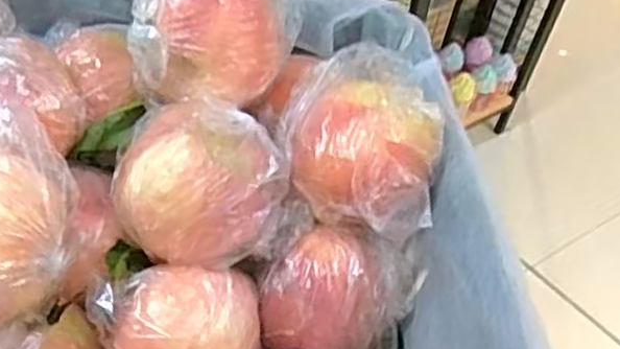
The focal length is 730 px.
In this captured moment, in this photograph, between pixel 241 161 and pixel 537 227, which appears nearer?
pixel 241 161

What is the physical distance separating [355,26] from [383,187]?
0.16 m

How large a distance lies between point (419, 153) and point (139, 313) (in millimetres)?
157

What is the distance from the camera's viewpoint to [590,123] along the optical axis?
7.901 feet

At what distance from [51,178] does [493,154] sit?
2.02m

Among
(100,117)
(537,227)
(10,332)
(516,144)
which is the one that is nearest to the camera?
(10,332)

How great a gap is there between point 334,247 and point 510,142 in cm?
202.0

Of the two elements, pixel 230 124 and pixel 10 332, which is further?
pixel 230 124

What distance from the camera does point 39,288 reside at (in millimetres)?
316

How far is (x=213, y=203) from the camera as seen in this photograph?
1.134 ft

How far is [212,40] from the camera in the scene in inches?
14.98

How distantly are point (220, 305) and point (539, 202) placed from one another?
5.958 feet

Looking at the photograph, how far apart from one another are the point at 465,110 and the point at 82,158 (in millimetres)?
1802

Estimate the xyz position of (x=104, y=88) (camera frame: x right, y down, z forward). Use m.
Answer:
(-0.116, -0.049, 0.406)

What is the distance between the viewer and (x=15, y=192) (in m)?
0.30

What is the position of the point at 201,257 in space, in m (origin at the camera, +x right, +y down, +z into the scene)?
(-0.054, 0.042, 0.360)

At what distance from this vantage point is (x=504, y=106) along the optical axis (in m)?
2.15

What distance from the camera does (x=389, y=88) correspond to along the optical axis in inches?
14.68

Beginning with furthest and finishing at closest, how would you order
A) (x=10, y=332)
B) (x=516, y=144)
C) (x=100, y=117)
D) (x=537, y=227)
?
1. (x=516, y=144)
2. (x=537, y=227)
3. (x=100, y=117)
4. (x=10, y=332)

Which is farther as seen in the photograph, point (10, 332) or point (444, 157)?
point (444, 157)

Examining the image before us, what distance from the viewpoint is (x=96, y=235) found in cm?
37.9

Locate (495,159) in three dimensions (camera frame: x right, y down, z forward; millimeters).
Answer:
(515, -34, 2221)

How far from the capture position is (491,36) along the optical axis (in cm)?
218.2
